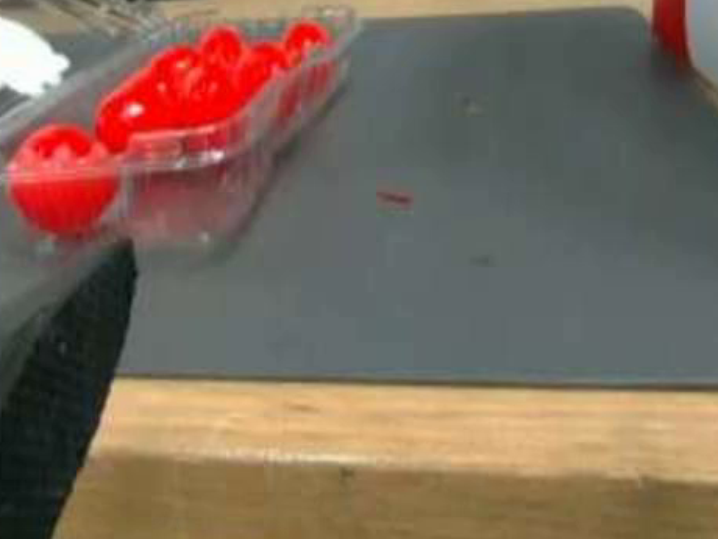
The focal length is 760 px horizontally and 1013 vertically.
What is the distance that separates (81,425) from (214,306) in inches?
4.78

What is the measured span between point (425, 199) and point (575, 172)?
0.191ft

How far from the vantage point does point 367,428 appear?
0.178 meters

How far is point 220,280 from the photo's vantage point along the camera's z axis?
240 mm

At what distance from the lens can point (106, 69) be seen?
33.3 centimetres

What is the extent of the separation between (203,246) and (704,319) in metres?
0.152

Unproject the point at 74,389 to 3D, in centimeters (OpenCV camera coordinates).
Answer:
(-3.8, 1.2, 10.3)

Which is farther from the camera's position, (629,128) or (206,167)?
(629,128)

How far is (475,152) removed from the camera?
31.3 centimetres

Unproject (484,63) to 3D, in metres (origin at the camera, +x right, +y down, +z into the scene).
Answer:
(0.071, -0.088, 0.426)

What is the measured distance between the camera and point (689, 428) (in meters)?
0.166

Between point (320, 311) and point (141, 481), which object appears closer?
point (141, 481)

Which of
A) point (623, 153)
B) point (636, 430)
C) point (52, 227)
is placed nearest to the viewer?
point (636, 430)

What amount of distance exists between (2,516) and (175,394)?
111 millimetres

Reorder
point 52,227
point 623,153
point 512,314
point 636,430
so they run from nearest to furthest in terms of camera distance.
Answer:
point 636,430
point 512,314
point 52,227
point 623,153

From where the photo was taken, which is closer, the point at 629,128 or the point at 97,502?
the point at 97,502

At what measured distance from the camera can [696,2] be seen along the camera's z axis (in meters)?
0.345

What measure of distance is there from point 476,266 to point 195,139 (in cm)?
9.0

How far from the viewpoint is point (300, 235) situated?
262 millimetres

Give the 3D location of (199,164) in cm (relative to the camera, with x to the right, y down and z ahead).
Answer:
(-4.8, -2.4, 22.8)

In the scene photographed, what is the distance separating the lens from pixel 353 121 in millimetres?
357

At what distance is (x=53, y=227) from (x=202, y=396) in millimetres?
92

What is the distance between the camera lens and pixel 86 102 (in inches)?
12.20
